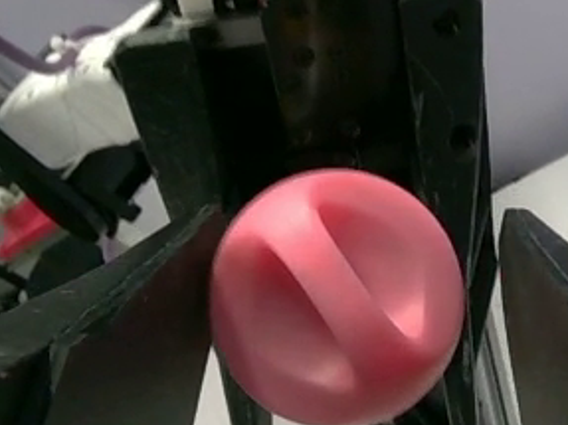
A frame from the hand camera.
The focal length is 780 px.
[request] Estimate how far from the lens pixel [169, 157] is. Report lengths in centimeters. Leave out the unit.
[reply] 22.1
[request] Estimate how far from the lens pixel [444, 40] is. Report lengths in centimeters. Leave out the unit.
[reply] 20.6
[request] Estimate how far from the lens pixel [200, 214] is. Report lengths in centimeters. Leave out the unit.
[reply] 14.1
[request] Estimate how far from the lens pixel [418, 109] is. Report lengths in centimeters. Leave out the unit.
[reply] 21.0
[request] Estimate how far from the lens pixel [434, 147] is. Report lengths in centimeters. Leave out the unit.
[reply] 21.0
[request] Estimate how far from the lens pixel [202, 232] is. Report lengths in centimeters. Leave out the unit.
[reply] 13.8
